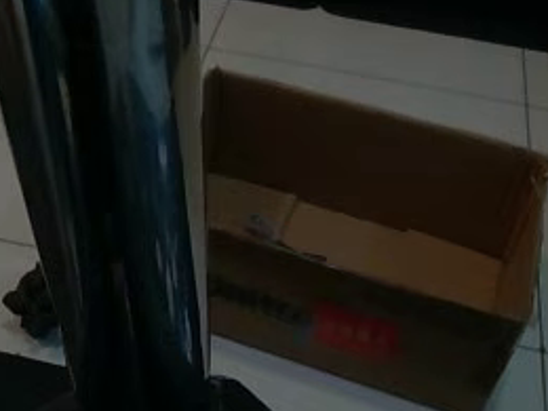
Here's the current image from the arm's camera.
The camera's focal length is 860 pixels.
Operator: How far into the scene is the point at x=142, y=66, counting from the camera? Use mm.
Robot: approx. 71 mm
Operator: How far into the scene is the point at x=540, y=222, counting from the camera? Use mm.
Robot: approx. 976 mm
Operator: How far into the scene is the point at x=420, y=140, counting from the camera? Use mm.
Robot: approx. 1114 mm
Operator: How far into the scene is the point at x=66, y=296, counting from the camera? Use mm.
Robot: approx. 81 mm
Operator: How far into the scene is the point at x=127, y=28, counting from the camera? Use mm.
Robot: approx. 69 mm
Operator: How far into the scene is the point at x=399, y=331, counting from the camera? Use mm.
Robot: approx. 919 mm
